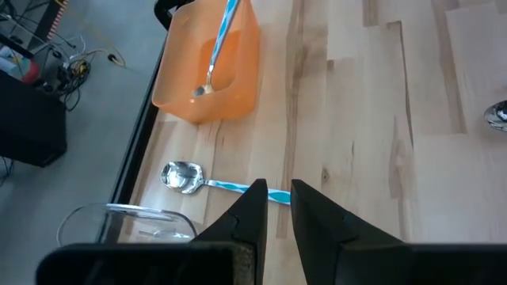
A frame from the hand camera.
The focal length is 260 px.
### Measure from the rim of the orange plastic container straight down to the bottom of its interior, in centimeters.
6 cm

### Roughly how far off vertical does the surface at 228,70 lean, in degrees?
88 deg

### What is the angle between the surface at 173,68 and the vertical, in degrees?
4 deg

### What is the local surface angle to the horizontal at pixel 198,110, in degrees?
86 deg

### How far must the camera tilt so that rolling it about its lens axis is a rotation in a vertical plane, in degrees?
55 deg

